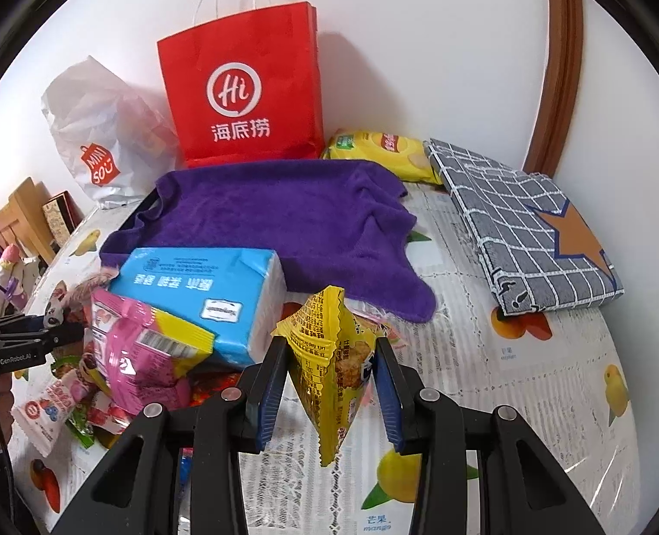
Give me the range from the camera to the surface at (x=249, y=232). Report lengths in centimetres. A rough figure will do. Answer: 30 centimetres.
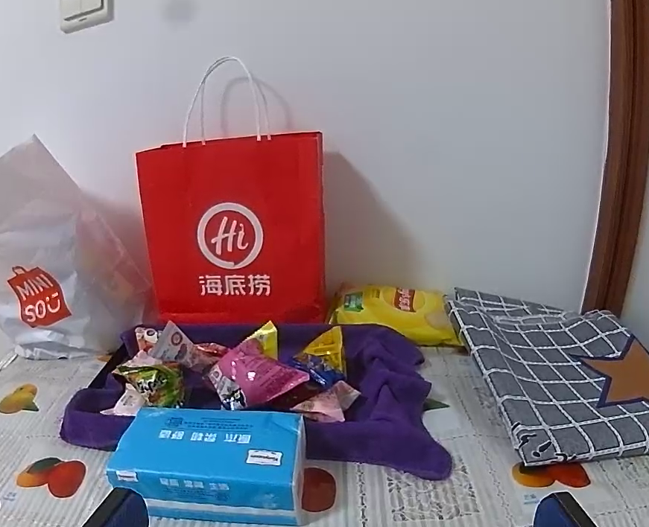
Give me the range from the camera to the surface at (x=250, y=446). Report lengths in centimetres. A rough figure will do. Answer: 33 centimetres.
